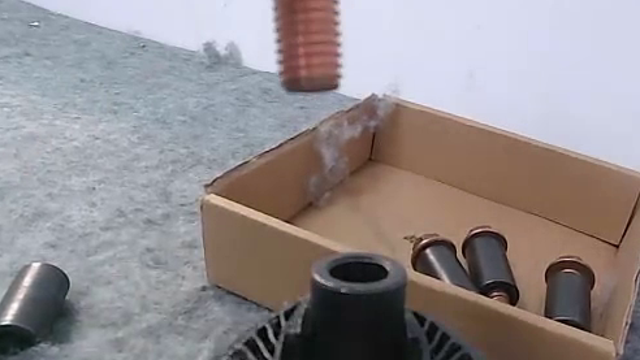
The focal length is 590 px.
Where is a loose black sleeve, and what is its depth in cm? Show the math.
Location: (25, 307)
Endpoints: (2, 356), (57, 267)
Apparent size = sqrt((57 - 2)**2 + (356 - 267)**2) = 105 px
Actual size ~ 3.9 cm
Distance = focal length * actual size / apparent size = 590 * 3.9 / 105 = 21.9 cm
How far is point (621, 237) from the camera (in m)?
0.32
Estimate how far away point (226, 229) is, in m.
0.24
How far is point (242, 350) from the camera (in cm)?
10.3
